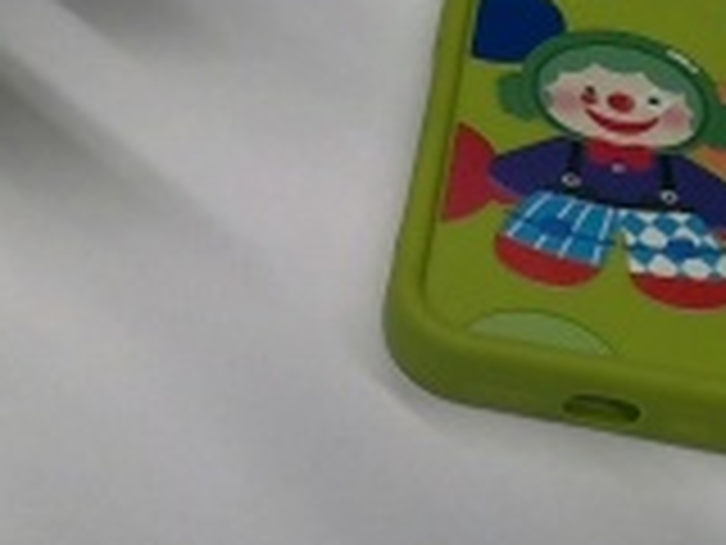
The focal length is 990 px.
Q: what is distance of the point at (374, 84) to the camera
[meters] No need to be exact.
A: Approximately 0.22 meters.
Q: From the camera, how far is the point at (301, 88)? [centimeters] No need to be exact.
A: Approximately 22 centimeters.
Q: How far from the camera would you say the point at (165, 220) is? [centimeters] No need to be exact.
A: Estimated at 19 centimeters.
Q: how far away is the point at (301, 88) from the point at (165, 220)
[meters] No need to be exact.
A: 0.05 meters
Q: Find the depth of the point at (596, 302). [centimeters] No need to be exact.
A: It's roughly 17 centimeters from the lens.
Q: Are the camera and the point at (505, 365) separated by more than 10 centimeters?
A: Yes
